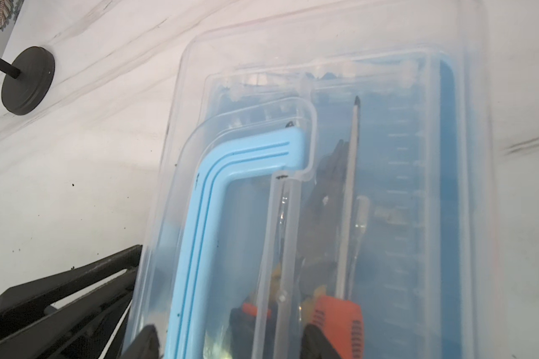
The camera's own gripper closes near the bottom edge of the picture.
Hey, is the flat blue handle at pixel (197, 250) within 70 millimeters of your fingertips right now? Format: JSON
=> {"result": true}
